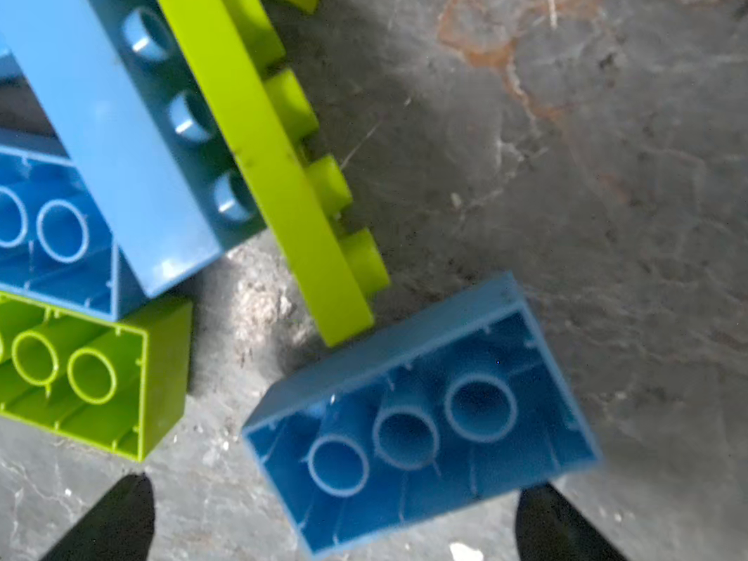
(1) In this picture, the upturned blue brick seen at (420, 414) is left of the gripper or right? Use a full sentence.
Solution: Relative to the gripper, the upturned blue brick seen at (420, 414) is on the right.
